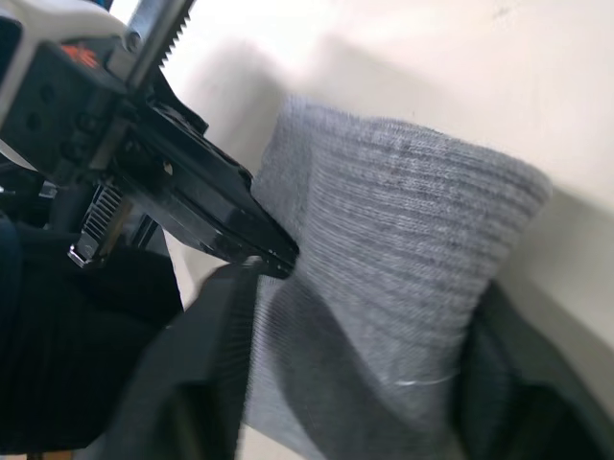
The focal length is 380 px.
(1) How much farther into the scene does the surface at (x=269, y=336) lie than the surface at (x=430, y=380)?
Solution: Around 43 mm.
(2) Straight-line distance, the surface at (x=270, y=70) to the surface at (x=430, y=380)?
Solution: Around 156 mm.
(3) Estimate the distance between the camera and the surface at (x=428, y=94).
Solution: Around 109 mm.
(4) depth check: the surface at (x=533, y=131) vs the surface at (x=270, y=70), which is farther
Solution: The surface at (x=270, y=70).
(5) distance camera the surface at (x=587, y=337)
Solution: Around 71 mm.
